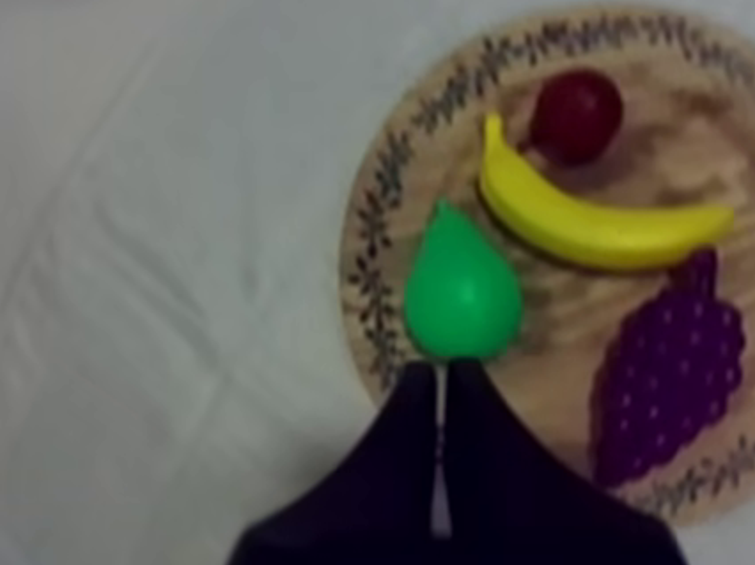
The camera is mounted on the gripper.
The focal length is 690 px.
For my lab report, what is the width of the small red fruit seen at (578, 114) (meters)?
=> approximately 0.048 m
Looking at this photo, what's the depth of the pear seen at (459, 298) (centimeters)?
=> approximately 35.0 cm
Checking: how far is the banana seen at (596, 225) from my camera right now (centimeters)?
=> approximately 36.1 cm
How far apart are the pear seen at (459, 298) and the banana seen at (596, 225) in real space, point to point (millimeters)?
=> approximately 84 mm
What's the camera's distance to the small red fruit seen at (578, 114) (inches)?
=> approximately 14.6 in
